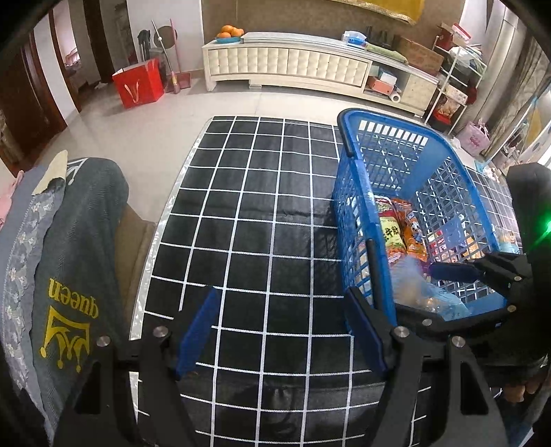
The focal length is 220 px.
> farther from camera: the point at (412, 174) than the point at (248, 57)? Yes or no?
no
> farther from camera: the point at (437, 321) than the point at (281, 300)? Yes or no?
no
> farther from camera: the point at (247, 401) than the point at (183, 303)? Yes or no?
no
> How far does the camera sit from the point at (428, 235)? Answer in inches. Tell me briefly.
The depth is 9.8 inches.
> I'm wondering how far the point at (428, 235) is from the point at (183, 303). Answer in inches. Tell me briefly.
Roughly 13.2 inches.
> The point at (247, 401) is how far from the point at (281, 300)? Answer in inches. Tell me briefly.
Straight line: 4.9 inches.
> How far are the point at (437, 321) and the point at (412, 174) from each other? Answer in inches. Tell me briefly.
Around 10.0 inches.
